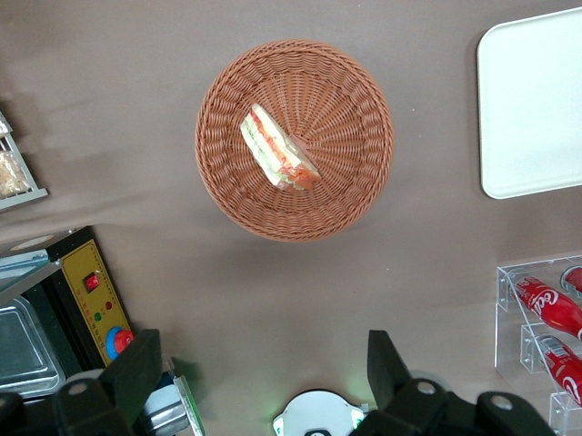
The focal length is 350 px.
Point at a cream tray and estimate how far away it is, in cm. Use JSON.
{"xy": [536, 100], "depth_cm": 54.3}
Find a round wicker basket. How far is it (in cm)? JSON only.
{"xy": [345, 192], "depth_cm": 57.8}
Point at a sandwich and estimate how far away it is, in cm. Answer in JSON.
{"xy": [277, 153], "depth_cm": 46.9}
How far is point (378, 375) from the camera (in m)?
0.127
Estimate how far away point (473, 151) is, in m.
0.572
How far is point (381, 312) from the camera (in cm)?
66.0
